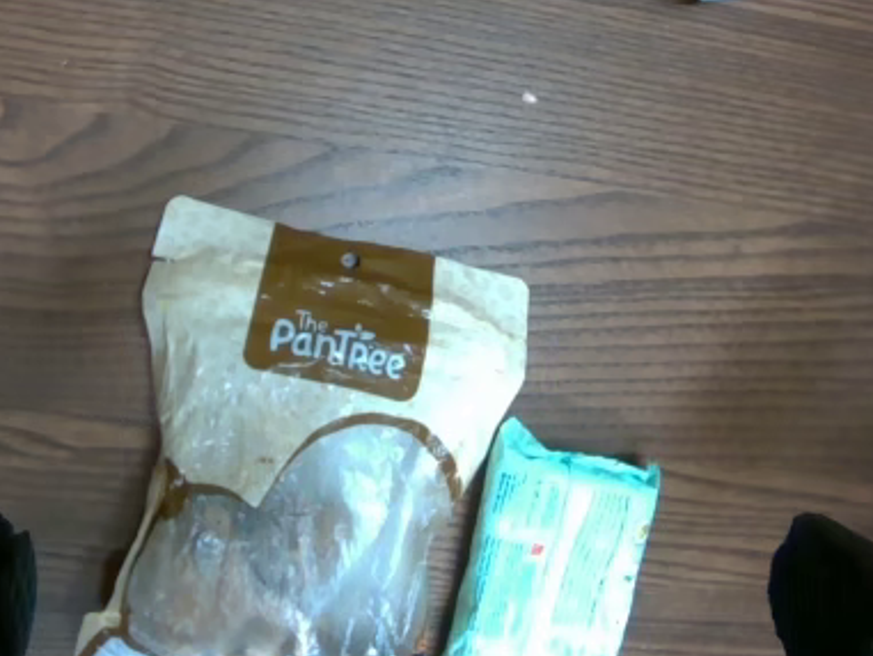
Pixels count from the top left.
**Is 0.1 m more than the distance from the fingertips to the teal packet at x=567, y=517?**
no

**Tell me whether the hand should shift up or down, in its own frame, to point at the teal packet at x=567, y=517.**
down

